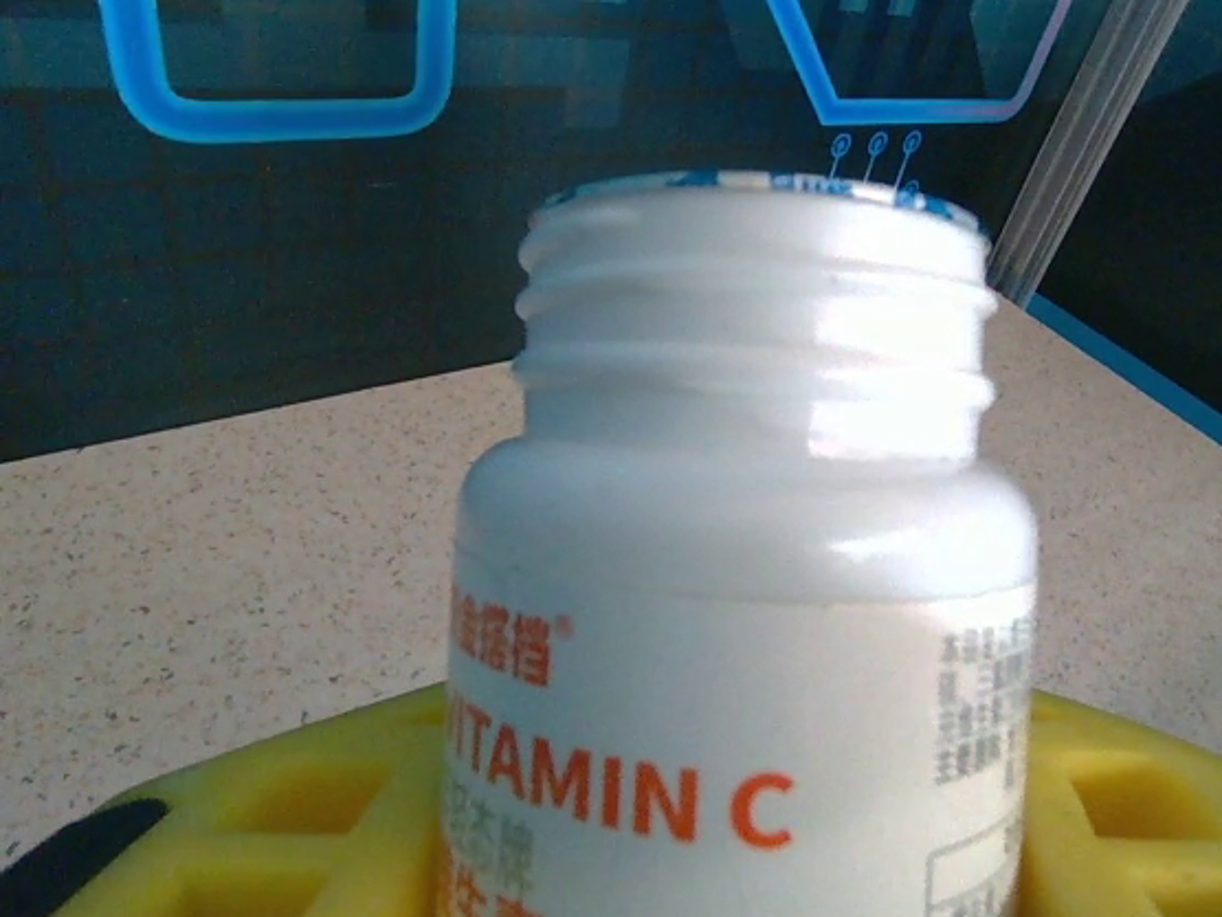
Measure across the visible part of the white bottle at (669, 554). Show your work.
Physical span ≈ 4.2 cm
Opposite edges: (457, 545), (1034, 570)
Span in pixels = sqrt((1034 - 457)^2 + (570 - 545)^2) = 578 px
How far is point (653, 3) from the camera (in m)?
0.43
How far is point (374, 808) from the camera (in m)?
0.06
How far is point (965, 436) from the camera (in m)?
0.06
